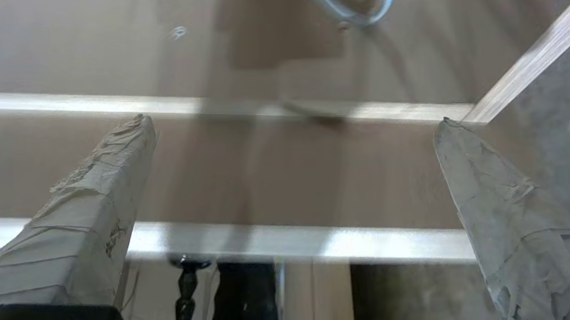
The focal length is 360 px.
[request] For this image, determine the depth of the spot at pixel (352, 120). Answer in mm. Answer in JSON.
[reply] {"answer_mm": 227}
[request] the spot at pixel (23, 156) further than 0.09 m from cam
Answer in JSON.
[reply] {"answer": true}
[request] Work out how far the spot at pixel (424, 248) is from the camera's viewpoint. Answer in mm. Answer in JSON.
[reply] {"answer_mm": 206}
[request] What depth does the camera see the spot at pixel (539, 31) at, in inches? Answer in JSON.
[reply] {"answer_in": 7}
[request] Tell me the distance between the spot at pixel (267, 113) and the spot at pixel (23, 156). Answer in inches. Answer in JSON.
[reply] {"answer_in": 6}
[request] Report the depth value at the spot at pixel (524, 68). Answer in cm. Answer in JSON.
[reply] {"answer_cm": 19}
